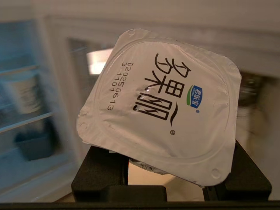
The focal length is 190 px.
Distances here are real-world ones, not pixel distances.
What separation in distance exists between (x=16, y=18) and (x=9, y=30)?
0.686ft

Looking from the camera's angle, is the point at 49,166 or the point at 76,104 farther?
the point at 49,166

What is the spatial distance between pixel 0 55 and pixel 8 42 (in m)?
0.04

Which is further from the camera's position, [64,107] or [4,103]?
[4,103]

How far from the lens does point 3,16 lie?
277mm

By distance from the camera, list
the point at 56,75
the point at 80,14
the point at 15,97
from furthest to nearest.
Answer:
the point at 15,97
the point at 56,75
the point at 80,14

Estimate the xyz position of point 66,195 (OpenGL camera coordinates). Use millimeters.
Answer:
(-190, -235, -495)

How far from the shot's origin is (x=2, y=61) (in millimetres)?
467

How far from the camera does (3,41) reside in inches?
17.86

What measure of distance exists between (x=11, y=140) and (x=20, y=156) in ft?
0.19

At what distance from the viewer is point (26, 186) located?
1.528 feet

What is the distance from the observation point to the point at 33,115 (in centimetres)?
47.0

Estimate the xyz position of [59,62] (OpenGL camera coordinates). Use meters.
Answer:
(-0.122, 0.064, -0.291)

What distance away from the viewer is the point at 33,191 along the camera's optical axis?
0.45 meters

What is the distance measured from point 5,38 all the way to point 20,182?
351 millimetres

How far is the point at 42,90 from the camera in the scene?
0.45 meters

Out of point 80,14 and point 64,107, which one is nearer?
point 80,14

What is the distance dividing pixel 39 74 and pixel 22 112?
11.3cm

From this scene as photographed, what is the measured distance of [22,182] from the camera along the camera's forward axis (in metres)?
0.48

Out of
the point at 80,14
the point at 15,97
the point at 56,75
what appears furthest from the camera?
the point at 15,97

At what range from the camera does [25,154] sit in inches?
20.51

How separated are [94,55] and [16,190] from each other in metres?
0.40

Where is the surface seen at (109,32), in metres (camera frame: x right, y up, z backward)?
(-0.034, 0.079, -0.210)
